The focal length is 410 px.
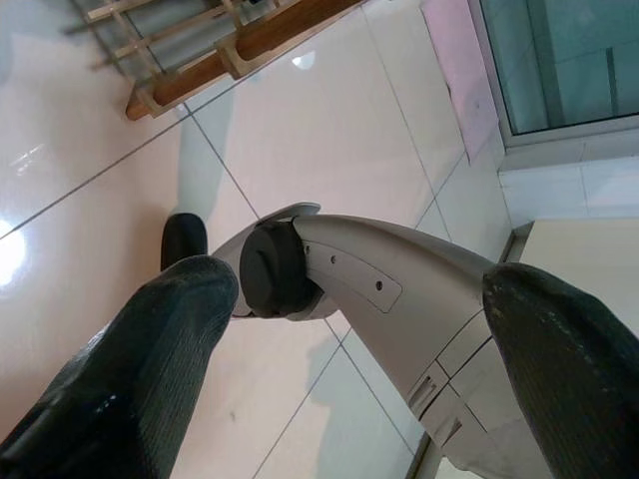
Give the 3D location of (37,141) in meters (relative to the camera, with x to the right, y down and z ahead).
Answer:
(-0.367, -0.135, 0.524)

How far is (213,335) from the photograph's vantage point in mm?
90

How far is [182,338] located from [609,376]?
7.0 cm

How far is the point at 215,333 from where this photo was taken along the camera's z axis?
9.2cm

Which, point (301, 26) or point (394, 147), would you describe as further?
point (394, 147)

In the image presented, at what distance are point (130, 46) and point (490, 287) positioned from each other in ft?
2.15

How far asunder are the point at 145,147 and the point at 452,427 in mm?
587

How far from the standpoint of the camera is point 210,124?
683mm

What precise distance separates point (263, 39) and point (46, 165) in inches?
13.95

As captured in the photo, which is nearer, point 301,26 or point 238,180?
point 301,26

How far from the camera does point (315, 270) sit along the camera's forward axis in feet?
1.01

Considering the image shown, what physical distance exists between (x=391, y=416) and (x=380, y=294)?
97.7 cm

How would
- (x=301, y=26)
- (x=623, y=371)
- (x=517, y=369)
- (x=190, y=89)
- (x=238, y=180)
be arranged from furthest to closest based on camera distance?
(x=238, y=180)
(x=190, y=89)
(x=301, y=26)
(x=517, y=369)
(x=623, y=371)

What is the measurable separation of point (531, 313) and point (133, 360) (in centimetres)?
7.4

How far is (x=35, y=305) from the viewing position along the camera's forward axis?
53.3 centimetres

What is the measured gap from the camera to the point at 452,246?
0.23 meters

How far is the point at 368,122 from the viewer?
97.5 centimetres

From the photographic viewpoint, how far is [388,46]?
3.322 feet

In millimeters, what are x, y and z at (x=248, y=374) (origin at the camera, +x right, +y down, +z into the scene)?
(-133, 245, 760)

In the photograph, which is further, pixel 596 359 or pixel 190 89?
pixel 190 89

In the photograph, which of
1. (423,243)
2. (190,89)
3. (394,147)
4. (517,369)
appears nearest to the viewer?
(517,369)

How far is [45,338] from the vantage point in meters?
0.54

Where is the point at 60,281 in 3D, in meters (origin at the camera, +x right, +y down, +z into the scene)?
(-0.353, 0.051, 0.550)
